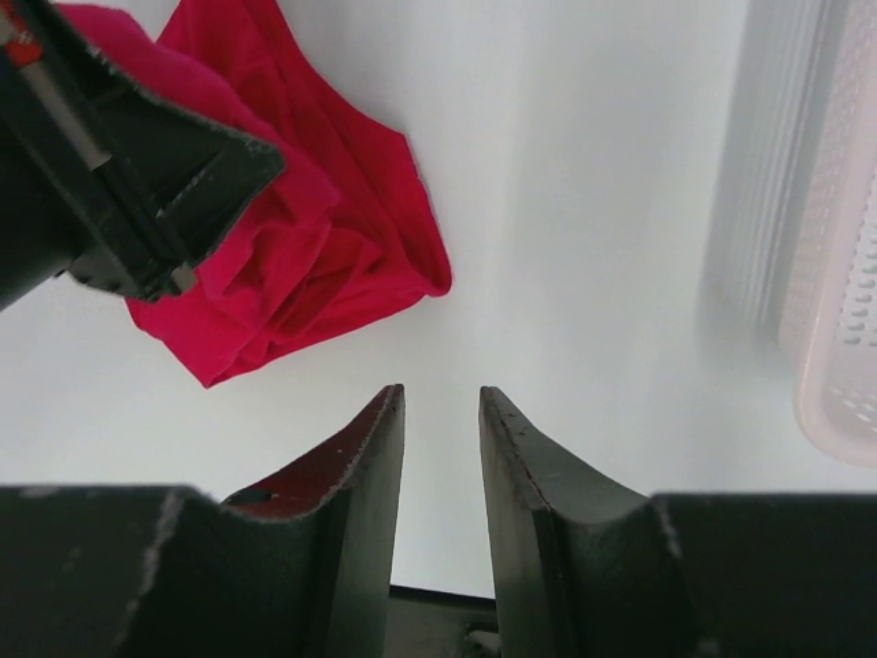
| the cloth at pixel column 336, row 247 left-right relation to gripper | left |
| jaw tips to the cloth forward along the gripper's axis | 0.19 m |
